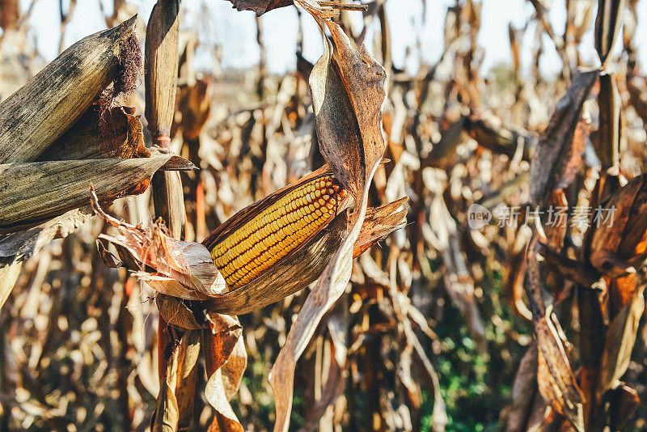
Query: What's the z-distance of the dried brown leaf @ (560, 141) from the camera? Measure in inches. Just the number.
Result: 35.9
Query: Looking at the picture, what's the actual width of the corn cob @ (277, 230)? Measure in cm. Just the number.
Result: 4.7
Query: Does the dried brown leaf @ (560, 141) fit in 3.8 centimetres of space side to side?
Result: nope
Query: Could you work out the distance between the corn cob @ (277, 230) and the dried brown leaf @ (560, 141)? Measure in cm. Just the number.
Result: 53.6
